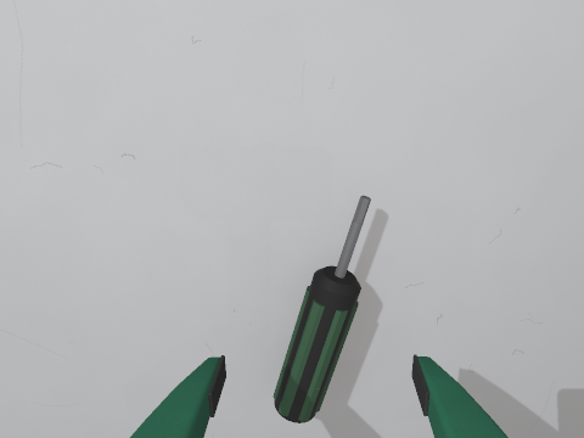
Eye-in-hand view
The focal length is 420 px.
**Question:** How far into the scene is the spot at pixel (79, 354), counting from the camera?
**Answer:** Roughly 20.1 centimeters

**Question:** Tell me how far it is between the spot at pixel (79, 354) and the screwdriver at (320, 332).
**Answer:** Roughly 11.5 centimeters

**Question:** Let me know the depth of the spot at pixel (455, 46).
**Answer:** Roughly 14.6 centimeters

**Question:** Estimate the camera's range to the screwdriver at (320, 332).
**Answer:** Roughly 16.8 centimeters

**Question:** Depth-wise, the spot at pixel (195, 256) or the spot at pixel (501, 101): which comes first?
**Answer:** The spot at pixel (501, 101)

